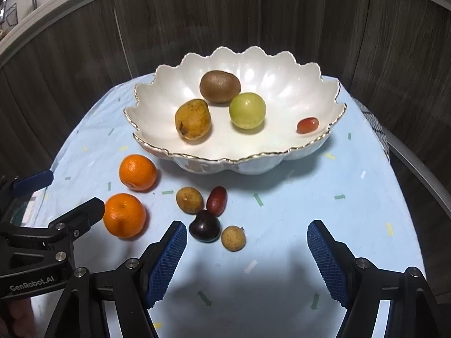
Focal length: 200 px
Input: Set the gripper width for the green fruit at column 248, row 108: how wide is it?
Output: 4.5 cm
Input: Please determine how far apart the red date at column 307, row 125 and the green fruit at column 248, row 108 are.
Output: 7.6 cm
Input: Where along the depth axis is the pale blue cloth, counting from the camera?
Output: 13.6 cm
